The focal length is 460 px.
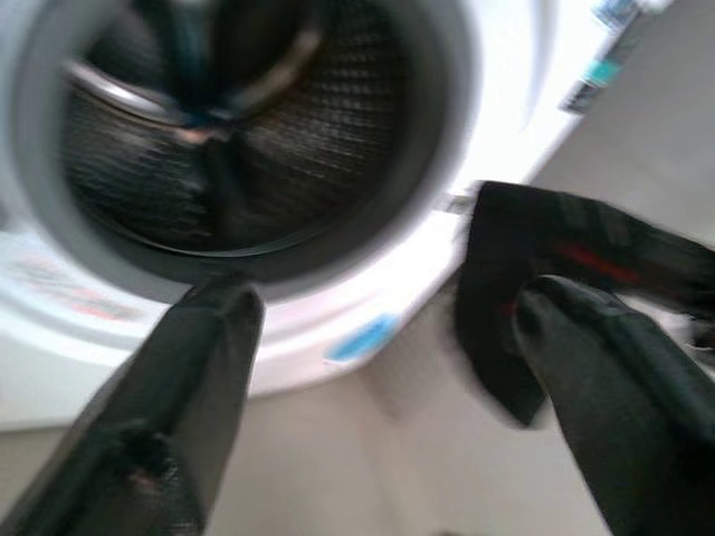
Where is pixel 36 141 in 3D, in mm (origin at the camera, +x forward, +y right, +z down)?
(274, -197, -77)

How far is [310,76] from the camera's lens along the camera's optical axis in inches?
22.48

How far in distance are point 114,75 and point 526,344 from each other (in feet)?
2.05

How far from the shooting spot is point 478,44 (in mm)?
363

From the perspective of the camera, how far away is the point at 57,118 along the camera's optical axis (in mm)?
278

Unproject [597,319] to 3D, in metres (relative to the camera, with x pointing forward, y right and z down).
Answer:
(0.074, 0.038, 0.008)

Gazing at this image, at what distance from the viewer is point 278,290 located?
0.51 m

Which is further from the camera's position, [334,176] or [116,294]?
[334,176]

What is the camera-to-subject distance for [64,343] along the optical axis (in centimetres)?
40.6

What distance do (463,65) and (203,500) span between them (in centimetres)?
38.5

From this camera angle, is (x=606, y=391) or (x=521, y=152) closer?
(x=606, y=391)

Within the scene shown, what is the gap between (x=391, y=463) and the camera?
79.4 cm

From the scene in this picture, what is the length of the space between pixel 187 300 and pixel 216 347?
0.052 ft

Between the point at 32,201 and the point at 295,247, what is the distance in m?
0.28

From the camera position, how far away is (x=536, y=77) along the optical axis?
0.41m

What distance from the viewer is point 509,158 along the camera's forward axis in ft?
1.59

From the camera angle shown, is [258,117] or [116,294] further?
[258,117]
